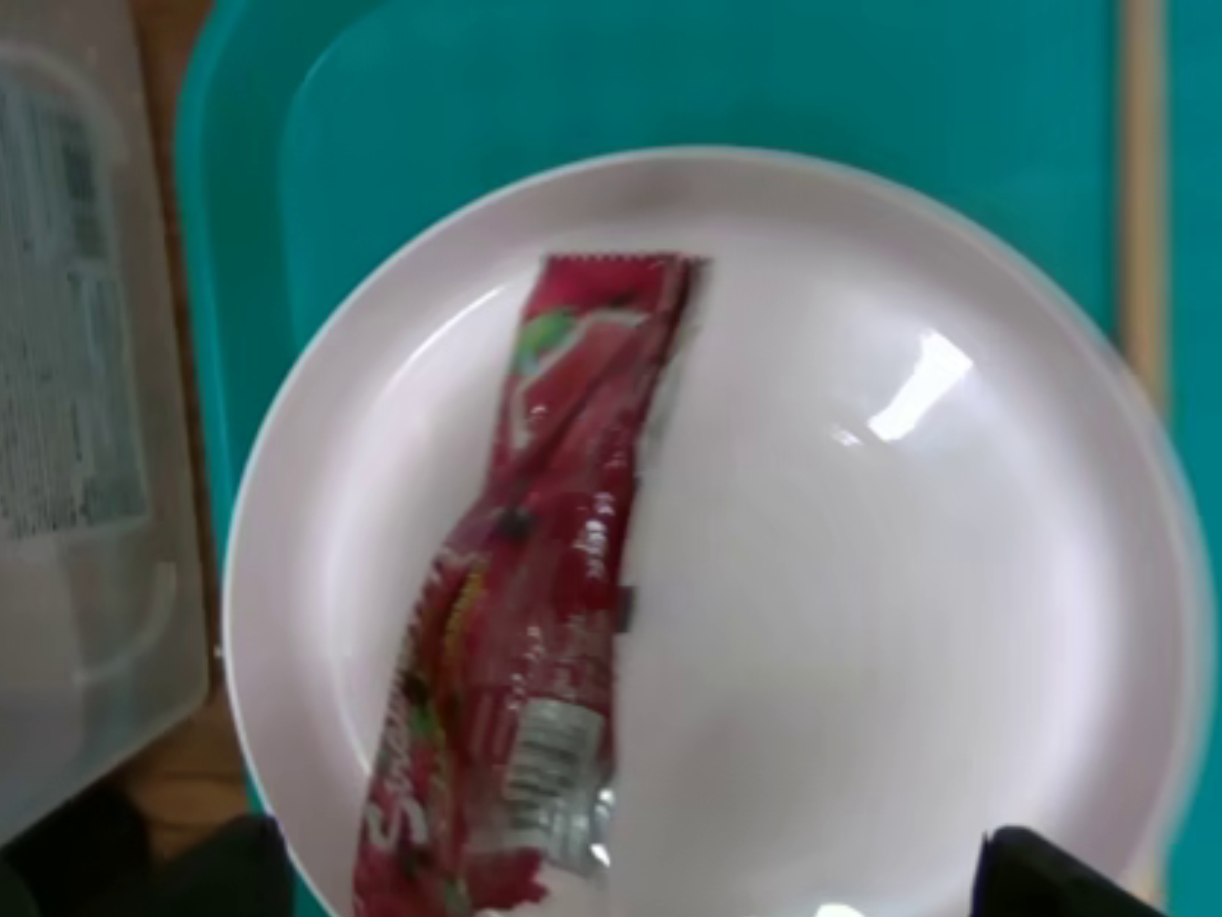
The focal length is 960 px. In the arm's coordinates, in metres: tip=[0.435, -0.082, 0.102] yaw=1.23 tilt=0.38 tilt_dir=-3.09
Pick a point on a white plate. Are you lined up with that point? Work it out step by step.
White plate: at (871, 587)
Where the gripper would land: (707, 639)
Offset right in the image ≈ 0.033 m
Offset up in the image ≈ 0.013 m
Image right, in the arm's axes = (cos(yaw), sin(yaw)) = (cos(1.23), sin(1.23)) = (0.334, 0.942)
Image up, in the arm's axes = (-sin(yaw), cos(yaw)) = (-0.942, 0.334)
Move = offset right * image right + offset up * image up = 0.033 * (0.334, 0.942) + 0.013 * (-0.942, 0.334) = (-0.001, 0.035) m
Goal = tip + move = (0.435, -0.082) + (-0.001, 0.035) = (0.434, -0.047) m
Distance to move = sqrt((-0.001)^2 + 0.035^2) = 0.035 m
Lined up (within 0.02 m)? 0.035 >= 0.02, so no
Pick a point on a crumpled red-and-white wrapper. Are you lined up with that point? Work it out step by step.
Crumpled red-and-white wrapper: at (517, 613)
Where the gripper would land: (707, 639)
Offset right in the image ≈ -0.035 m
Offset up in the image ≈ 0.009 m
Image right, in the arm's axes = (cos(yaw), sin(yaw)) = (cos(1.23), sin(1.23)) = (0.334, 0.942)
Image up, in the arm's axes = (-sin(yaw), cos(yaw)) = (-0.942, 0.334)
Move = offset right * image right + offset up * image up = -0.035 * (0.334, 0.942) + 0.009 * (-0.942, 0.334) = (-0.020, -0.030) m
Goal = tip + move = (0.435, -0.082) + (-0.020, -0.030) = (0.415, -0.112) m
Distance to move = sqrt((-0.020)^2 + (-0.030)^2) = 0.036 m
Lined up (within 0.02 m)? 0.036 >= 0.02, so no
